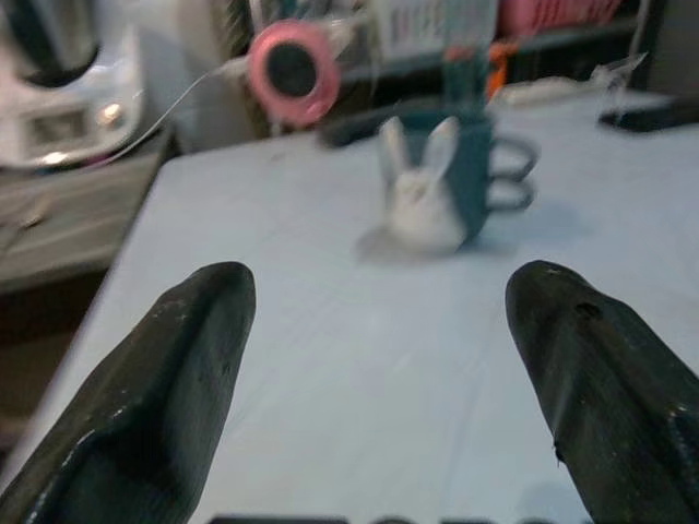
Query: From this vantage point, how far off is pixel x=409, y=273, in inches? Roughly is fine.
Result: 13 inches
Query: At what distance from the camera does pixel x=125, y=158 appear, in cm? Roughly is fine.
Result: 80 centimeters
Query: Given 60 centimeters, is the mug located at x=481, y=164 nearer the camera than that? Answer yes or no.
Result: Yes
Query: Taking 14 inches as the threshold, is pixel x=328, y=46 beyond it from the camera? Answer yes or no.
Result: Yes
